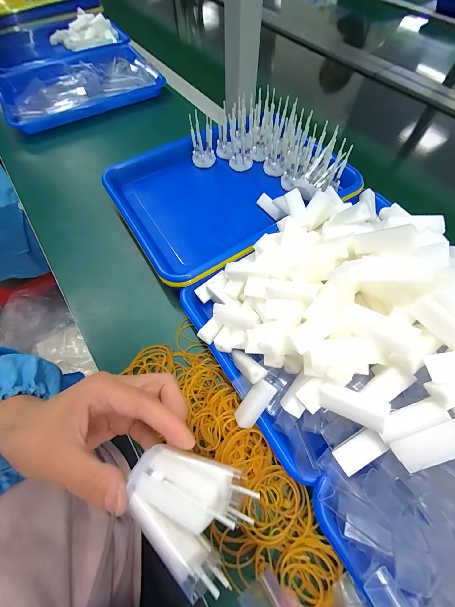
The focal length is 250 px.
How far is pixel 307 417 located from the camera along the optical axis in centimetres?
24.1

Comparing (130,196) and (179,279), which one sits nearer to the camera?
(179,279)

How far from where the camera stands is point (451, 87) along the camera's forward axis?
34.67 inches

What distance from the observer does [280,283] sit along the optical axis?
0.763ft

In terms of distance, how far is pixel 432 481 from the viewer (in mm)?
199

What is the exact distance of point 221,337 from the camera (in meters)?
0.254

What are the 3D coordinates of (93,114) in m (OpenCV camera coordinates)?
(-0.291, -0.410, 0.537)

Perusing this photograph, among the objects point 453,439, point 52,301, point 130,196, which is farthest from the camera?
point 52,301

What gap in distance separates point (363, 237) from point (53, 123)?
2.160 ft

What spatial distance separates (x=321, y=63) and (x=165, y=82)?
60.75 inches

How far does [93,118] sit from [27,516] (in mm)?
680

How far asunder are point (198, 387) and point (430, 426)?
0.194 meters

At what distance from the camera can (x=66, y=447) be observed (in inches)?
6.23

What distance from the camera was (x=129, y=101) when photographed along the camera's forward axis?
551 mm

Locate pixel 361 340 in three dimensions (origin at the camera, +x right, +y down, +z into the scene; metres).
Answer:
(0.102, 0.028, 0.189)

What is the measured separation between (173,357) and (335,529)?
0.694 feet

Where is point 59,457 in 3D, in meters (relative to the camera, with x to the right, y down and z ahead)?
(-0.106, 0.097, 0.156)

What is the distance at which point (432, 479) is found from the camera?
200 millimetres

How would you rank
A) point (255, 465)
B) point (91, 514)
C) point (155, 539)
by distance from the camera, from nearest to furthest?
1. point (155, 539)
2. point (255, 465)
3. point (91, 514)

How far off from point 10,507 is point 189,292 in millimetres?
239

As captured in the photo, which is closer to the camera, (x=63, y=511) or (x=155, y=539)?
(x=155, y=539)

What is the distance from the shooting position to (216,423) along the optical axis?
232 millimetres

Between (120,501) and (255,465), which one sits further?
(255,465)
